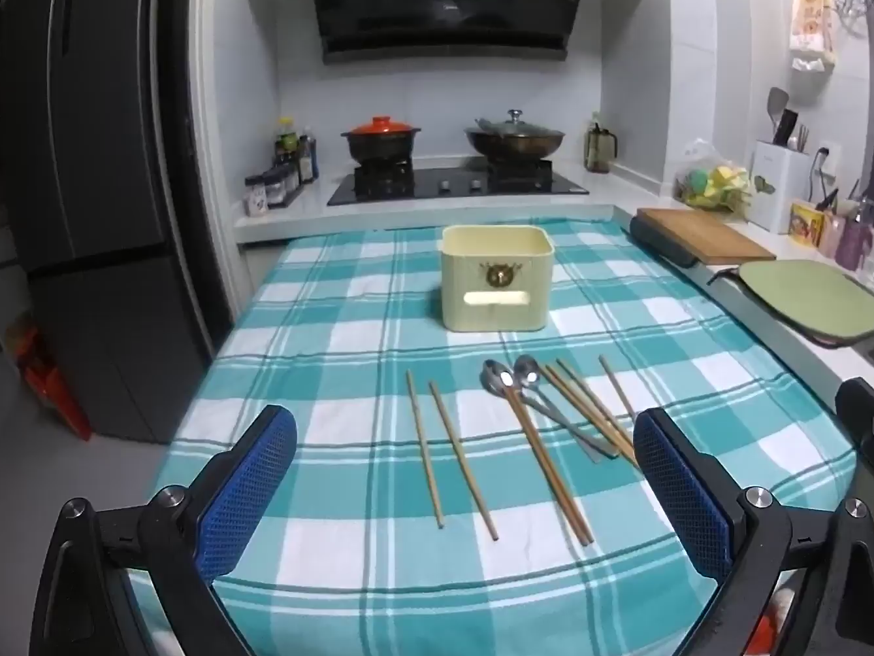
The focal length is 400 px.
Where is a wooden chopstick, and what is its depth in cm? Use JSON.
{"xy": [434, 392], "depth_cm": 48.2}
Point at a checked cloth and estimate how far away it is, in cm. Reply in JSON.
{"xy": [347, 586], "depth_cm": 25.5}
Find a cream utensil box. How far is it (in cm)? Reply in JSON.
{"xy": [496, 271], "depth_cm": 55.4}
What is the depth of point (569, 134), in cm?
150.4
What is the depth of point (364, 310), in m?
0.662
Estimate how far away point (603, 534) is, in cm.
29.9
